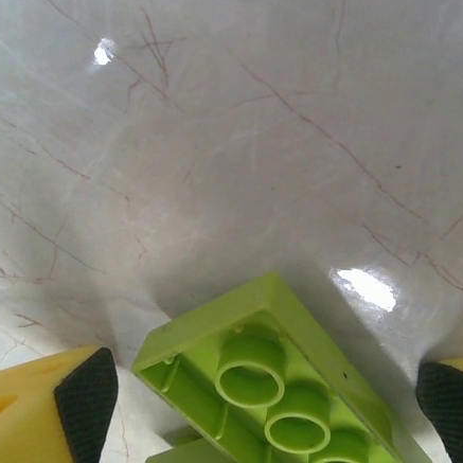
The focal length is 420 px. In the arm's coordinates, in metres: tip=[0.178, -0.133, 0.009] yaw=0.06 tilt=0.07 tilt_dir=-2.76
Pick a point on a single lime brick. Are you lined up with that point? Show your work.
Single lime brick: at (259, 368)
Spot straight below the gripper: (277, 367)
Offset right in the image ≈ -0.003 m
Offset up in the image ≈ 0.010 m
Image right, in the arm's axes = (cos(yaw), sin(yaw)) = (cos(0.06), sin(0.06)) = (0.998, 0.060)
Image up, in the arm's axes = (-sin(yaw), cos(yaw)) = (-0.060, 0.998)
Move = offset right × image right + offset up × image up = -0.003 × (0.998, 0.060) + 0.010 × (-0.060, 0.998) = (-0.004, 0.010) m
Target = tip + move = (0.178, -0.133) + (-0.004, 0.010) = (0.174, -0.123) m
Length of the move = √((-0.004)² + 0.010²) = 0.011 m
Lined up (within 0.02 m)? 0.011 < 0.02, so yes
